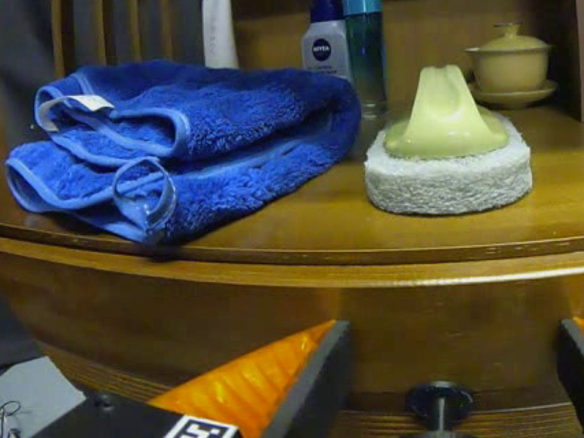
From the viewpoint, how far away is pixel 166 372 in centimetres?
19.6

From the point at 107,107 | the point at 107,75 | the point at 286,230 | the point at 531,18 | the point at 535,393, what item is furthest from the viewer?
the point at 531,18

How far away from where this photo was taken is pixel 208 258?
0.575 ft

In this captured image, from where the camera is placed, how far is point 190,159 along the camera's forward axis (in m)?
0.20

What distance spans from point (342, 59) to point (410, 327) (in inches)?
13.16

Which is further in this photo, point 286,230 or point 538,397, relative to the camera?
point 286,230

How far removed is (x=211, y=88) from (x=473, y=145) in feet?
0.50

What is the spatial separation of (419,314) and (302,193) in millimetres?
106

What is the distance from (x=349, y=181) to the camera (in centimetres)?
22.9

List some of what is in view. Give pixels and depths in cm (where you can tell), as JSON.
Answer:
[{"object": "small white bottle", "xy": [323, 41], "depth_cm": 40.1}, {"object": "saucer", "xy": [520, 99], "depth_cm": 32.6}, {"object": "folded blue towel", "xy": [182, 138], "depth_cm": 18.9}, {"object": "dark round knob", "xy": [439, 427]}]

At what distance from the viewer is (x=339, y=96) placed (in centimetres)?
26.8

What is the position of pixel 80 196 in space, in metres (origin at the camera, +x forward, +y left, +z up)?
(0.196, 0.103, 0.007)

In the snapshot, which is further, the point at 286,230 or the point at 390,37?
the point at 390,37

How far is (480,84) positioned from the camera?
345 millimetres

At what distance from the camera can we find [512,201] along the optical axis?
164 millimetres

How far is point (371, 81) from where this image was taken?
0.39 metres

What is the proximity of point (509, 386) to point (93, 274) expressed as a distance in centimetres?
17.4

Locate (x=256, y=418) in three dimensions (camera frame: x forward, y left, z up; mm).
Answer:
(100, 13, -55)
